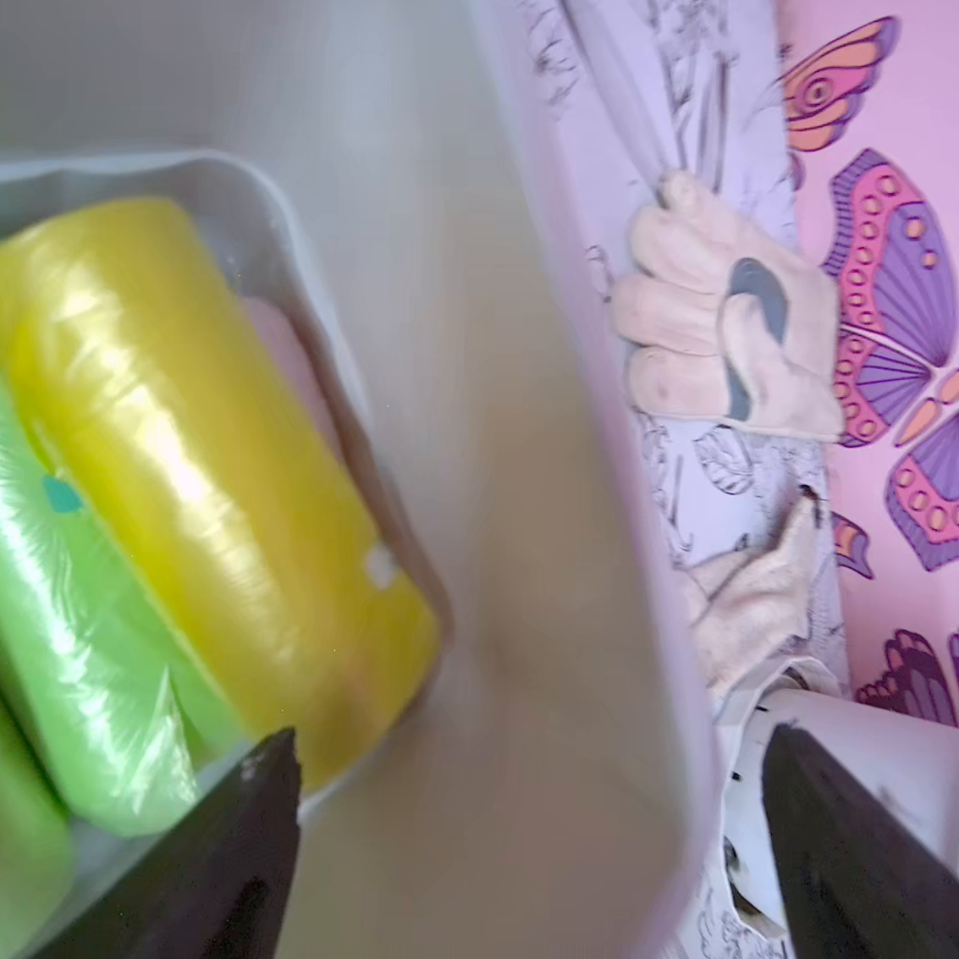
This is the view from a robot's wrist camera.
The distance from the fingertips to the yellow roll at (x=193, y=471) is 9 centimeters.
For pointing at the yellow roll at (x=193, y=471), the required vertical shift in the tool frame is up.
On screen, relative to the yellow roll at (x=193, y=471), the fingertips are lower.
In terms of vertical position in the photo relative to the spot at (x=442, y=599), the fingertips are further down.
